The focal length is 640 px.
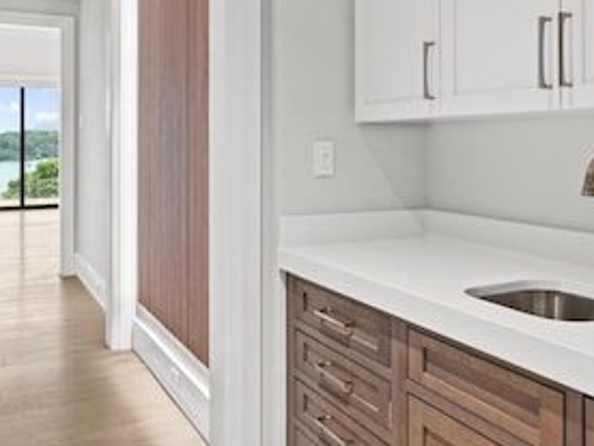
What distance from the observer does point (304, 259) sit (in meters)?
2.05

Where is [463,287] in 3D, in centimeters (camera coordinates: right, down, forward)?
(41, 15, 161)

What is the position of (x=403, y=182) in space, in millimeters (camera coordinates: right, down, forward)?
(401, -163, 2413)

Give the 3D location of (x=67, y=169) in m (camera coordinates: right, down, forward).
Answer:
(-2.19, -0.53, 6.04)

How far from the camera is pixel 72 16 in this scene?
5.86 metres

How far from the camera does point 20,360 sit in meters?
3.86

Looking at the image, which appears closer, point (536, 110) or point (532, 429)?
point (532, 429)

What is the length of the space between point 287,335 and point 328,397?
0.32 metres

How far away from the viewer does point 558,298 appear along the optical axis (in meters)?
1.73

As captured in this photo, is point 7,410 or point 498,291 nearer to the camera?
point 498,291

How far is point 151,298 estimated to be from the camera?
3.80m

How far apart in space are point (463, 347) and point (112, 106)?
3208 mm

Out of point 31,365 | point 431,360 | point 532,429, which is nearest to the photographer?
point 532,429

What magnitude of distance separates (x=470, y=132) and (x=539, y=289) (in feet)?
2.31

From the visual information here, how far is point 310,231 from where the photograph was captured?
2.23m

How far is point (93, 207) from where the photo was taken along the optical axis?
5423 mm

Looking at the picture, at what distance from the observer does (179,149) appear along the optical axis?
318cm

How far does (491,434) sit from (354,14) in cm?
147

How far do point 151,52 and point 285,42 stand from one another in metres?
1.73

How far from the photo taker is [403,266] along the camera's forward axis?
73.3 inches

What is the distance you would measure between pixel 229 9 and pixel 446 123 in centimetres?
89

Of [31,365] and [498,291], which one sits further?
[31,365]

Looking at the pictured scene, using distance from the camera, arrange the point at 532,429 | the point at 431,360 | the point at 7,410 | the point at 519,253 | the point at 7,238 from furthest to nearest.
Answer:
the point at 7,238, the point at 7,410, the point at 519,253, the point at 431,360, the point at 532,429
